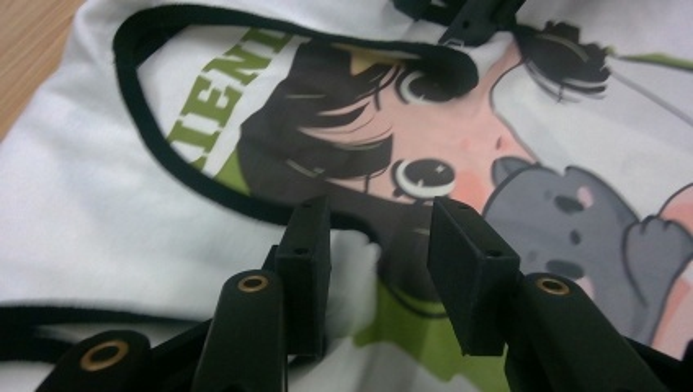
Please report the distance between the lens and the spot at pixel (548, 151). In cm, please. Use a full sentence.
Looking through the camera, the spot at pixel (548, 151) is about 13.5 cm away.
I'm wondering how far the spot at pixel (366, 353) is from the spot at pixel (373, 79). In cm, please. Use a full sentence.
The distance separating the spot at pixel (373, 79) and the spot at pixel (366, 353) is roughly 11.1 cm.
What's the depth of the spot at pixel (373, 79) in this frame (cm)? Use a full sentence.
Measured from the camera, the spot at pixel (373, 79) is 15.6 cm away.
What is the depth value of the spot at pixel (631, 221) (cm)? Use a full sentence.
The camera is separated from the spot at pixel (631, 221) by 12.3 cm.
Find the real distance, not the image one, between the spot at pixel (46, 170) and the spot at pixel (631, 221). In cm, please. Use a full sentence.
Measured point to point, the spot at pixel (46, 170) and the spot at pixel (631, 221) are 22.5 cm apart.
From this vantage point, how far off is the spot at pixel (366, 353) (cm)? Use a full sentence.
The range from the camera to the spot at pixel (366, 353) is 10.9 cm.
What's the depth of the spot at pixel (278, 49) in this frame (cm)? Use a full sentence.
The z-distance from the camera to the spot at pixel (278, 49) is 17.2 cm.
